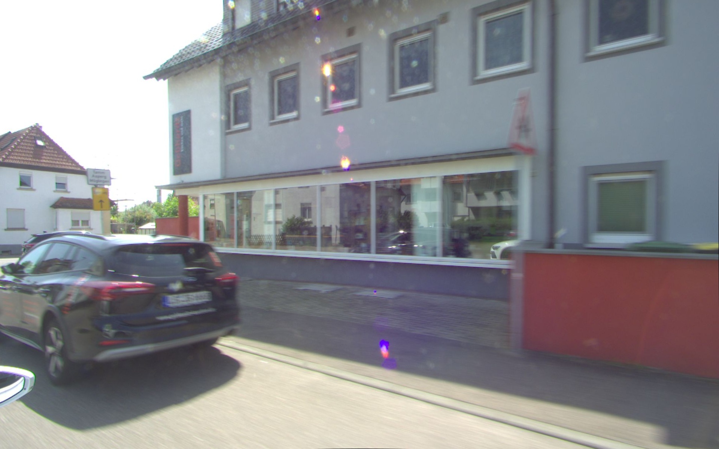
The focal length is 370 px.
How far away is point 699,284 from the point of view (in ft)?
11.7

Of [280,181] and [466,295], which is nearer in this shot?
[466,295]

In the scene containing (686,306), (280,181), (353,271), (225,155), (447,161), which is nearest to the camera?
(686,306)

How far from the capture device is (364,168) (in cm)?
841

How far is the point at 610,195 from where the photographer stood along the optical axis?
6373 mm

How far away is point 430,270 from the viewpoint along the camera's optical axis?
802cm

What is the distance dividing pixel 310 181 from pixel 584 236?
6265mm

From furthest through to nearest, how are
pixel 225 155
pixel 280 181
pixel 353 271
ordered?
pixel 225 155 → pixel 280 181 → pixel 353 271

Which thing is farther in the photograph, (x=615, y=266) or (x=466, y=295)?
(x=466, y=295)

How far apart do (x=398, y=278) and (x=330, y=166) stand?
301cm

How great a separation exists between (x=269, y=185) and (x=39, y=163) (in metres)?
27.3

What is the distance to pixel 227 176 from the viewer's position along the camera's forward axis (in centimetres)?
1162

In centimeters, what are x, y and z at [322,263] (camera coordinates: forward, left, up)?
(964, 98, -81)

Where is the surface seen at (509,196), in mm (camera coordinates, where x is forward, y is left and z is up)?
(10007, -4077, 905)

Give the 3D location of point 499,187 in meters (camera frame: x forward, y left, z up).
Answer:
(10.07, -3.81, 1.17)

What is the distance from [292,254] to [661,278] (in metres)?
7.95

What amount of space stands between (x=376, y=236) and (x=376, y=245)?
0.69 feet

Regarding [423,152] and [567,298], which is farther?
[423,152]

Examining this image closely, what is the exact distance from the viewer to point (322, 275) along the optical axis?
379 inches

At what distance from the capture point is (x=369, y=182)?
8658mm

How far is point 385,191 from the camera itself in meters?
9.92

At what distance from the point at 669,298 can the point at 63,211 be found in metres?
35.5

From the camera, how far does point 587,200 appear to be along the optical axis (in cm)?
644
